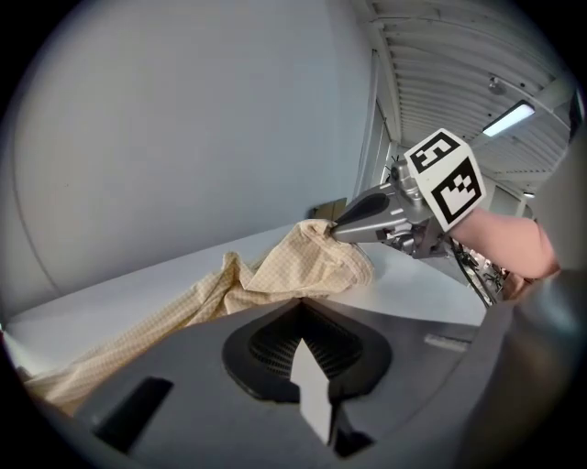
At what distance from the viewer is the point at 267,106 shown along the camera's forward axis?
35.7 centimetres

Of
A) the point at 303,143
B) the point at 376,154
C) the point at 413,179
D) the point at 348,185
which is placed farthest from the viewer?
the point at 376,154

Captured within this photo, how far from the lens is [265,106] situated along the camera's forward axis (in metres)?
0.353

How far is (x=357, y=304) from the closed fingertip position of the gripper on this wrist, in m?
0.134

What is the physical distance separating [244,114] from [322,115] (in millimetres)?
448

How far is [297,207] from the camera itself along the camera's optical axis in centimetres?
69.0

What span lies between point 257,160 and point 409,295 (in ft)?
1.745

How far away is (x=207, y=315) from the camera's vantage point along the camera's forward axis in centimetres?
15.2

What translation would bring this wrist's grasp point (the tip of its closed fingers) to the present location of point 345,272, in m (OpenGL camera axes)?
(0.061, -0.004, -0.076)

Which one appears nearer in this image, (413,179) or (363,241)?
(413,179)

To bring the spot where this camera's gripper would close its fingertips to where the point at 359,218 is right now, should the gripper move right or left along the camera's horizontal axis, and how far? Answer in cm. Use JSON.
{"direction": "right", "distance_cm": 7.4}

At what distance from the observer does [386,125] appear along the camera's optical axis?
7.386 ft

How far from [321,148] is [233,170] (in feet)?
1.661

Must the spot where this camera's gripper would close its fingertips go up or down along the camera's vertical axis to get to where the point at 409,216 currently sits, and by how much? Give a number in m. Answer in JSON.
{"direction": "up", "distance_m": 0.070}

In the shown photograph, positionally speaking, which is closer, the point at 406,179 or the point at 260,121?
the point at 406,179

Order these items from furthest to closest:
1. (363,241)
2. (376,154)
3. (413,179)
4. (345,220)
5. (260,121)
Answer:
(376,154) > (260,121) > (345,220) > (363,241) > (413,179)

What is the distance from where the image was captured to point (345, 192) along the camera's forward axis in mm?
1173

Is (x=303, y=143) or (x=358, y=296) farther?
(x=303, y=143)

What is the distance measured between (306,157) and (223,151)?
394mm

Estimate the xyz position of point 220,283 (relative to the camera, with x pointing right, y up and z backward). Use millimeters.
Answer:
(-107, -73, -175)

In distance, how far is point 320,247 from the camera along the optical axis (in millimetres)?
192

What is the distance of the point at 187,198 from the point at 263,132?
1.025 feet

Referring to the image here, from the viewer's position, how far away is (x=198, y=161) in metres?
0.286

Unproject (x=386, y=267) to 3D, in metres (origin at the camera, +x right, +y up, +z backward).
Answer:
(0.197, -0.078, -0.267)

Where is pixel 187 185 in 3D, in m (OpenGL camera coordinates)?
(-0.273, 0.118, -0.286)

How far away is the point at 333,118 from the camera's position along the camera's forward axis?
2.120 feet

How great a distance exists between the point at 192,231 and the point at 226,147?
253 millimetres
